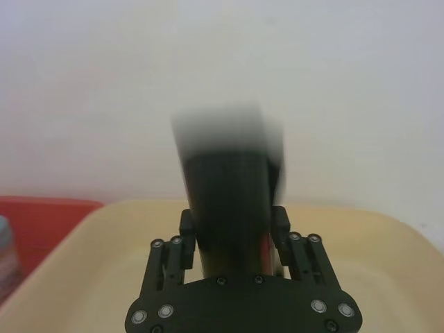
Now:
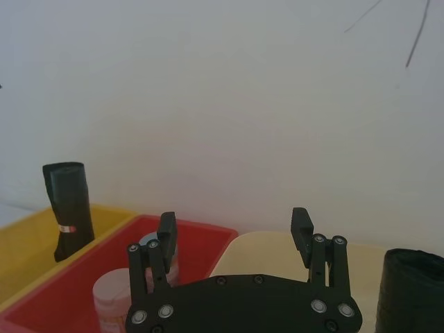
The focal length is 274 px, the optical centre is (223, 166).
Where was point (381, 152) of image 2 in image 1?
[259, 98]
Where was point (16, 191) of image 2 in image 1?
out of view
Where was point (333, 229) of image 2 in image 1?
hidden
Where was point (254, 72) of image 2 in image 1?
out of view
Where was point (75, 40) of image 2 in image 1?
out of view
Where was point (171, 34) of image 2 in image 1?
out of view
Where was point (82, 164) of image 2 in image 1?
out of view
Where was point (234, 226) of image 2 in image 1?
[107, 197]
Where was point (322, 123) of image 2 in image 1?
[193, 65]
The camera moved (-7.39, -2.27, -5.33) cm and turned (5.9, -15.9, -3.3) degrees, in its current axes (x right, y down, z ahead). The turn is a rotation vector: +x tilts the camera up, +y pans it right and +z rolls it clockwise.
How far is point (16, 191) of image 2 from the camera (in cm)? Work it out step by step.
Same point in image 1: out of view, so can't triangulate
Estimated depth ≈ 64.8 cm
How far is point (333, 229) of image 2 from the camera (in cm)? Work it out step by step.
Same point in image 1: hidden, so can't triangulate
Estimated depth ≈ 39.1 cm
